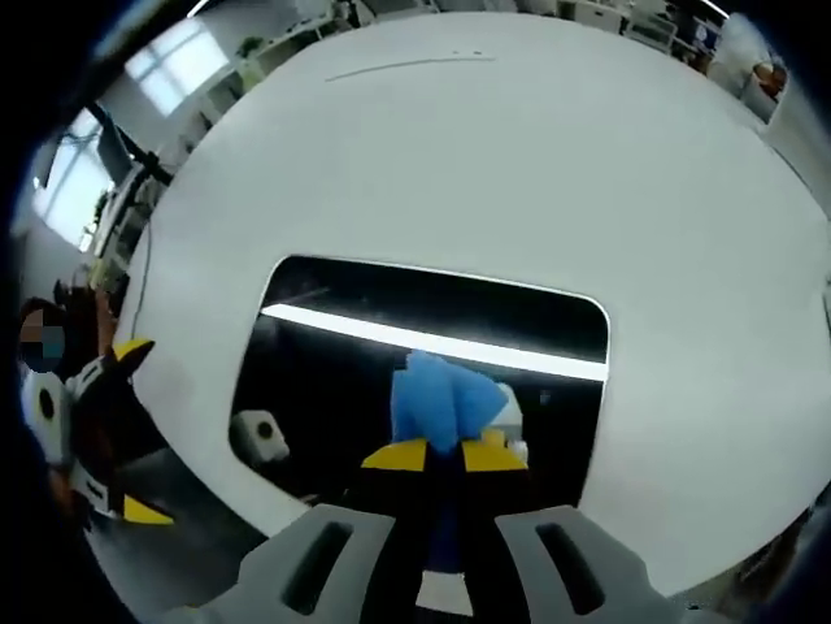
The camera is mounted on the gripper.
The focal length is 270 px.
> In the real world, how wide is the blue cleaning cloth? A rough figure will do. Spell it out.
Four centimetres.
> Give me the depth of the blue cleaning cloth. A rough figure will do. Spell it out.
Eleven centimetres.
